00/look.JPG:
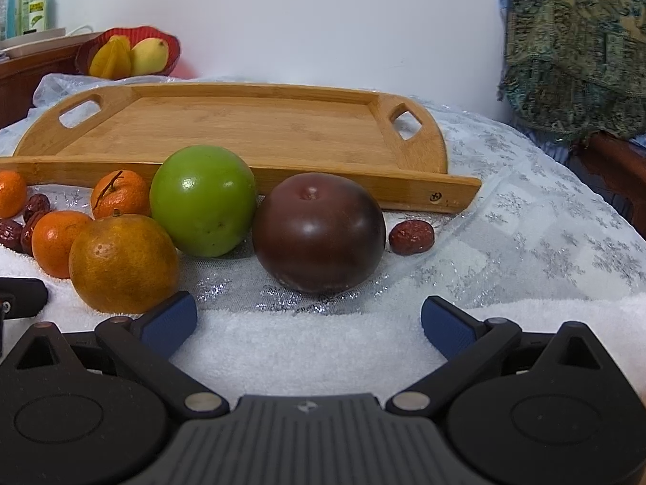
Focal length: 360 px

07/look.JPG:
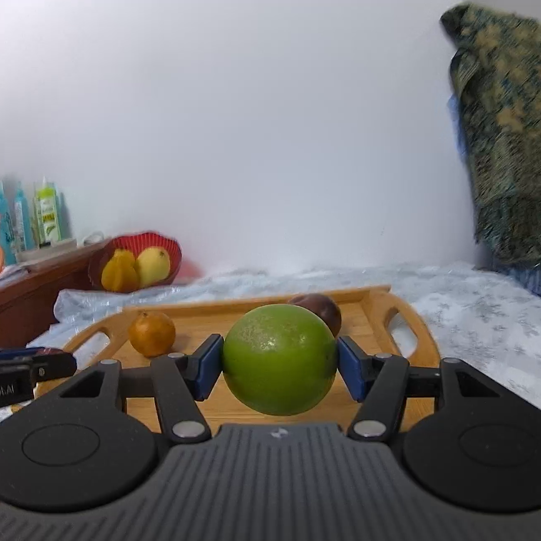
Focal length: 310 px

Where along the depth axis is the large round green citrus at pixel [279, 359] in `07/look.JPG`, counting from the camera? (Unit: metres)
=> ~0.115 m
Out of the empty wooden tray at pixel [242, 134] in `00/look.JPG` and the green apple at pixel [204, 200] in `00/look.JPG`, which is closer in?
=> The green apple
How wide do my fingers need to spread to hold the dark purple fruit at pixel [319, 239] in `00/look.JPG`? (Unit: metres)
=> ~0.063 m
